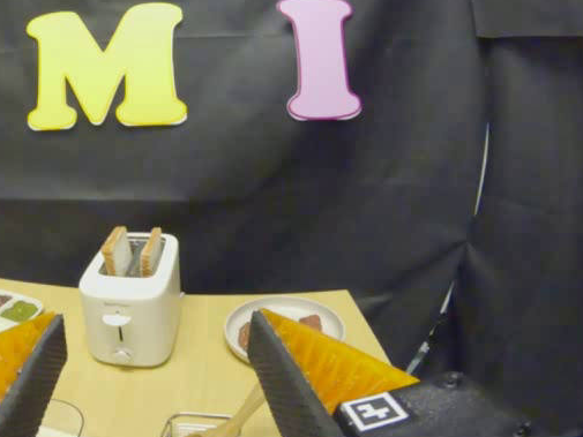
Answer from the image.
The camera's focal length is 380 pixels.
**Question:** Tell me which of the surface at (217,66) and the surface at (234,261) is more distant from the lens.
**Answer:** surface at (234,261)

**Question:** camera to the surface at (409,6) distance pls
(Unit: cm) Digits only.
**Answer:** 77.6

**Question:** Quick one: the surface at (281,30) or the surface at (212,340), which is farther out from the camera?
**Answer:** surface at (281,30)

**Question:** Between the surface at (55,243) and the surface at (364,251), which is further from where the shot was taken?
**Answer:** surface at (364,251)

**Question:** For the log: distance between the surface at (55,243) and the surface at (234,261), in cm? Digits only.
**Answer:** 42.1

**Question:** Could you tell me how far apart the surface at (212,340) and the surface at (409,6) really are, in cm? Digits only.
**Answer:** 95.1

